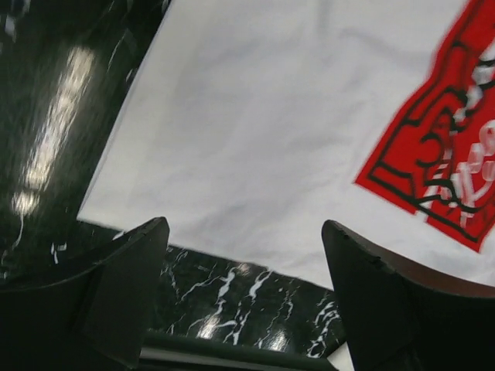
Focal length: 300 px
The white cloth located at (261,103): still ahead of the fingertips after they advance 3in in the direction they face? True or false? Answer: True.
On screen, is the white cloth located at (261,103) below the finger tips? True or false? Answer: False.
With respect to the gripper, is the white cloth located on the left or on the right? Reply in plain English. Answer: I'd say right.
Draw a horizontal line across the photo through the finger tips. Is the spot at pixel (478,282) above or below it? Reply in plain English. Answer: The spot at pixel (478,282) appears below the finger tips in the photo.
